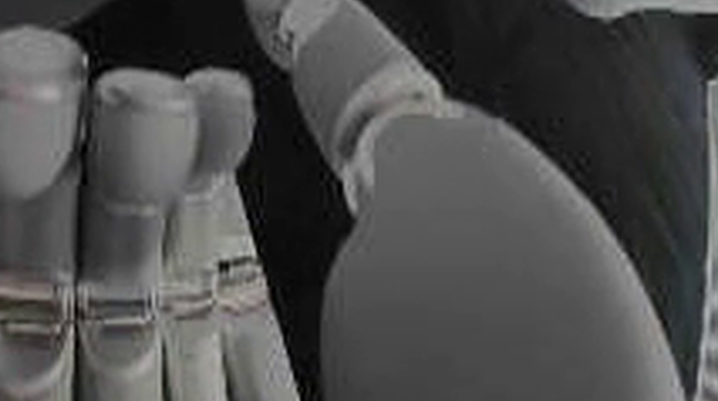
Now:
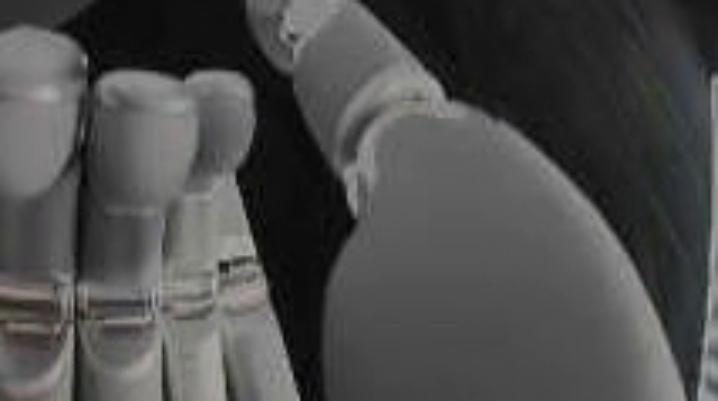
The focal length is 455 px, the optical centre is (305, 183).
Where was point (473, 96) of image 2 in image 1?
[472, 96]
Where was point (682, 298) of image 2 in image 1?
[680, 302]
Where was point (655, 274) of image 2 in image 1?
[654, 278]
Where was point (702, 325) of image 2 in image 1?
[700, 332]
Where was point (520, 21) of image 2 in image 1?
[518, 26]
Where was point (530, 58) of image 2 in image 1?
[528, 63]
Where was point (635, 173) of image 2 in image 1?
[632, 177]
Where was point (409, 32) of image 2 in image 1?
[407, 36]
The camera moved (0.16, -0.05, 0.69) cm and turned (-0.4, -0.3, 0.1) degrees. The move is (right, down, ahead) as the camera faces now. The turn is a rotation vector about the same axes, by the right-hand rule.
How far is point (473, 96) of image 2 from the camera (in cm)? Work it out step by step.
Same point in image 1: (472, 96)
Lens distortion: too large to triangulate
Estimated depth ≈ 88.8 cm
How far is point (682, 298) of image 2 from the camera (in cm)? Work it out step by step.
Same point in image 1: (680, 302)
Lens distortion: too large to triangulate
Estimated depth ≈ 115.3 cm
